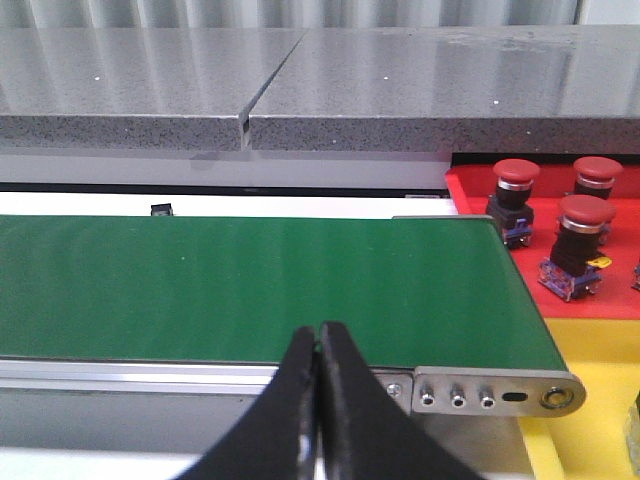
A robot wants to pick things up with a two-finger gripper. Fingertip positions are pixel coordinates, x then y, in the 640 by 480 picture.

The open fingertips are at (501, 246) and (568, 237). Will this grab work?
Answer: No

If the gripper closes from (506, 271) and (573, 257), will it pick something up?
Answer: No

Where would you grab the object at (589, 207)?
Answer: [[535, 232], [622, 251]]

